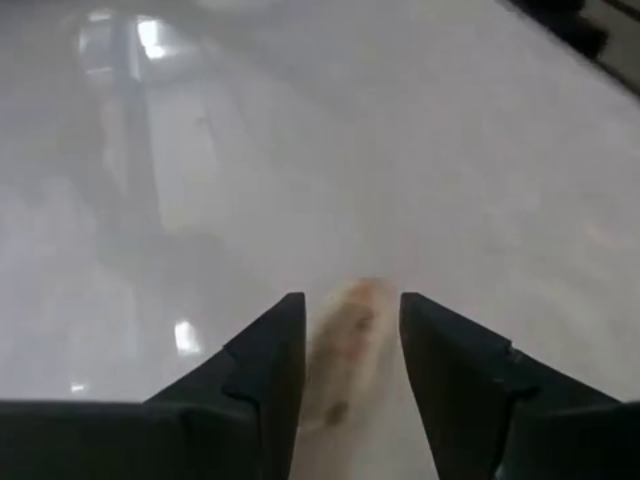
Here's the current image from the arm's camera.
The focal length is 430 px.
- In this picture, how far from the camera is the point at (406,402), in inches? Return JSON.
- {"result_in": 4.9}
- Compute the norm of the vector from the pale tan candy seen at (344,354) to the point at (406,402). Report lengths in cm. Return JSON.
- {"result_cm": 2.3}
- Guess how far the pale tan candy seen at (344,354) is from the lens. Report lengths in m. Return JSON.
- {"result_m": 0.135}
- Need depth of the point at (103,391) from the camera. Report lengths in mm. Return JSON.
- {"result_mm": 132}
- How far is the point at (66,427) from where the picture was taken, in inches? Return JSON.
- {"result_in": 1.3}
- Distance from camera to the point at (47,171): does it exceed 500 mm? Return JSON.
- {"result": false}
